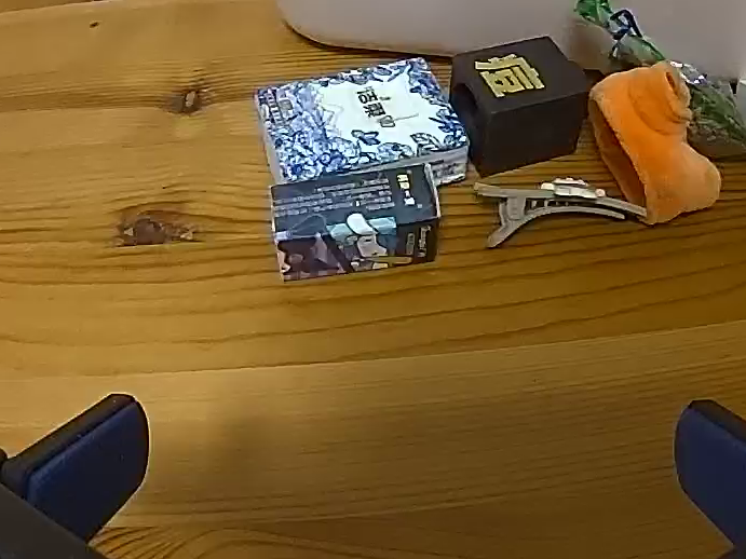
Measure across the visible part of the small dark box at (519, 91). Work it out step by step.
Physical size ~ 4.4 cm
Edge pixels: (507, 45), (538, 162)
Apparent size = sqrt((538 - 507)**2 + (162 - 45)**2) = 121 px
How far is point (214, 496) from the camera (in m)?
0.21
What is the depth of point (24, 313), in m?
0.24
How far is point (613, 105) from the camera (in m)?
0.25
